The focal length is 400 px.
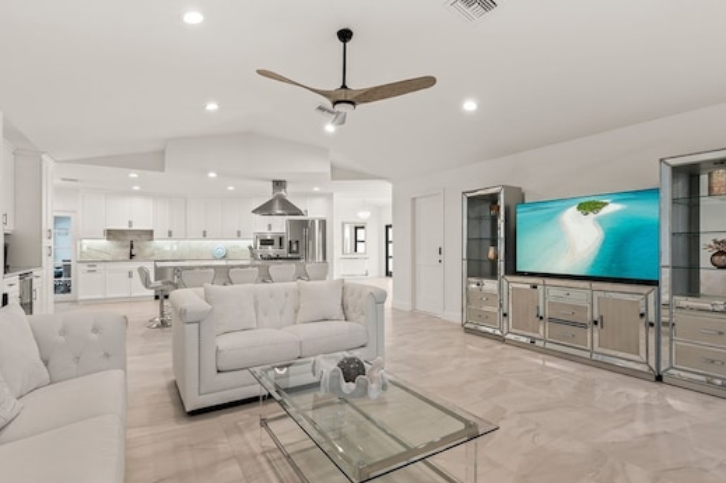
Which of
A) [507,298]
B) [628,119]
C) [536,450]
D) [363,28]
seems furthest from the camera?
[507,298]

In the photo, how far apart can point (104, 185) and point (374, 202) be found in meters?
7.07

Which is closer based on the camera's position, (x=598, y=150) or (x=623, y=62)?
(x=623, y=62)

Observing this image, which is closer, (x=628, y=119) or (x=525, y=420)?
(x=525, y=420)

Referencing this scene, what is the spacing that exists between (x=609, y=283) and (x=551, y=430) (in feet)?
6.68

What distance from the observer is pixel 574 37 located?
306 cm

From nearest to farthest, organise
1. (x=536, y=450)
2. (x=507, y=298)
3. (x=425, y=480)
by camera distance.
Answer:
(x=425, y=480), (x=536, y=450), (x=507, y=298)

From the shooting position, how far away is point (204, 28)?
289 centimetres

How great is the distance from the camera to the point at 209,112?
497 cm

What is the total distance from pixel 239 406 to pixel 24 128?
3.96m

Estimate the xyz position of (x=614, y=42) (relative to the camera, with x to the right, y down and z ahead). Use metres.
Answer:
(1.87, -1.48, 3.07)

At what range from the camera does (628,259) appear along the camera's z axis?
4.06 meters

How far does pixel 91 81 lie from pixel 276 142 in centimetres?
329

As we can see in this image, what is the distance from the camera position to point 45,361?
7.28ft

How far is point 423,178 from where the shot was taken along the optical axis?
6995 millimetres

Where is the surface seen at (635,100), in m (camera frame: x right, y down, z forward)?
(2.51, -1.30, 3.80)

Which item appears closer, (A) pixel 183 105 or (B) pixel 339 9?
(B) pixel 339 9

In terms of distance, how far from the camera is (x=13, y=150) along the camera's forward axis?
514 cm

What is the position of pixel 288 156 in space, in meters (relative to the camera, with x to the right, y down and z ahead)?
(-1.25, -1.42, 6.66)

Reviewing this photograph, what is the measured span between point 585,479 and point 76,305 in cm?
870

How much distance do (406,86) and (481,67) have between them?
1295 millimetres

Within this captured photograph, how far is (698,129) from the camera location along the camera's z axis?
383cm

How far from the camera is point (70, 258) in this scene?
26.5 ft
